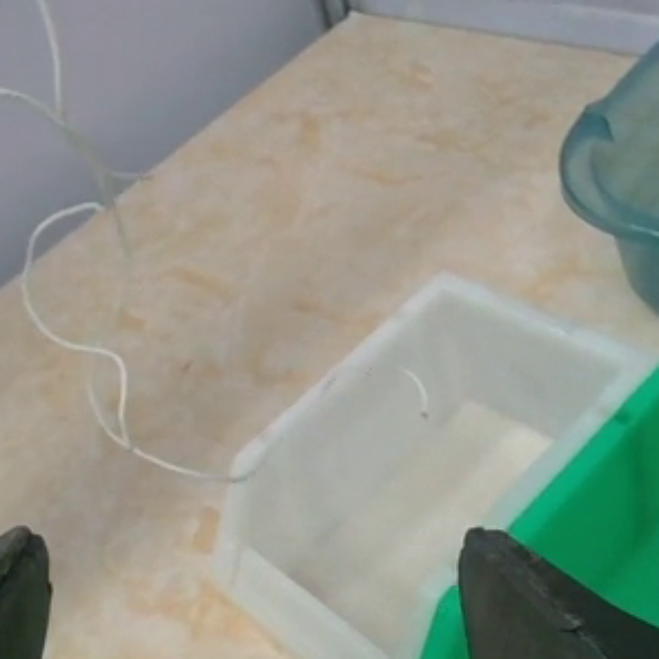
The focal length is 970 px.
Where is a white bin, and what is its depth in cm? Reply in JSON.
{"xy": [384, 475], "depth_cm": 48.5}
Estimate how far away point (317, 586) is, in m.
0.459
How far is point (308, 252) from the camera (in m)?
0.642
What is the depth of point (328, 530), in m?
0.474
